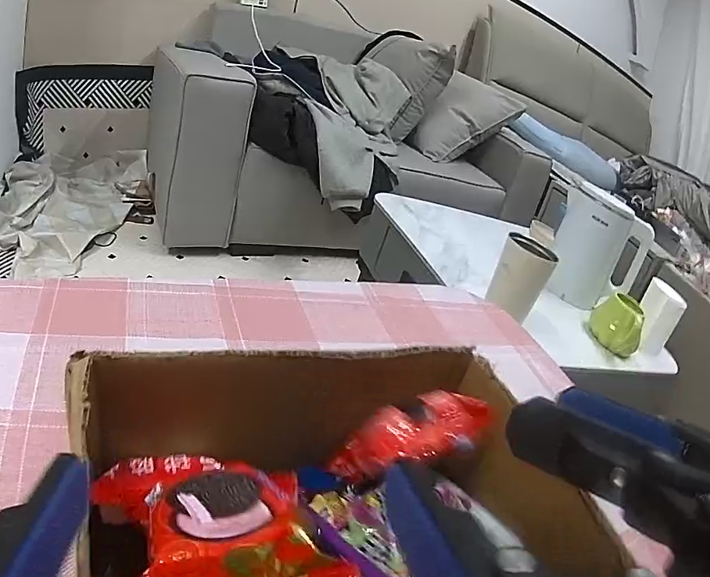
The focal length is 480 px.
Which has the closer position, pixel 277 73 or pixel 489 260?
pixel 489 260

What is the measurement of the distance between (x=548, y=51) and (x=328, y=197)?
203.8 cm

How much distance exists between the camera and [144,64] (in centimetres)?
181.0

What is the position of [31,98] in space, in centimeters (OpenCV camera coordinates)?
(-136.6, -90.4, 167.2)

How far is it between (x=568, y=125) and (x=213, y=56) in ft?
7.589

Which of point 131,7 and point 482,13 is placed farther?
point 482,13

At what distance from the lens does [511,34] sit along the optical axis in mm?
2417

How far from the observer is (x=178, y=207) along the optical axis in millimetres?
1527

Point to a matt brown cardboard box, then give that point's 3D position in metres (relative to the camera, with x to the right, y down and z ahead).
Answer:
(274,384), at (-0.043, 0.051, 0.253)

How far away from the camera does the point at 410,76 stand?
1967 millimetres

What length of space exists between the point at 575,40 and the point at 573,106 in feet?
1.550

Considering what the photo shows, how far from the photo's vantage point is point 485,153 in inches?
88.31

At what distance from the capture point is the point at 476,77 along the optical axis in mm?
2470

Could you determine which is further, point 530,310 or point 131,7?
point 131,7

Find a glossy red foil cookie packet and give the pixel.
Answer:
[234, 548]

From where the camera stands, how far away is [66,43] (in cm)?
159.8

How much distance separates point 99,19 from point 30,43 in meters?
0.320

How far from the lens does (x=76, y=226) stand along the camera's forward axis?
4.924 feet

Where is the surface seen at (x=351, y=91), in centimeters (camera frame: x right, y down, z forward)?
(1.8, -79.7, 184.5)
